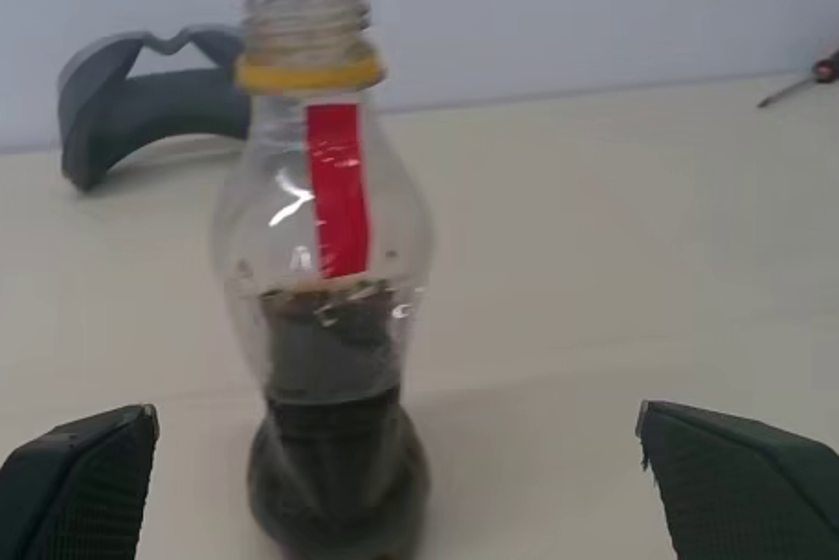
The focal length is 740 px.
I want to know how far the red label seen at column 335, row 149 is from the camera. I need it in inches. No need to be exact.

approx. 6 inches

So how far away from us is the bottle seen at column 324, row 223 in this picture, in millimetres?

approx. 149 millimetres

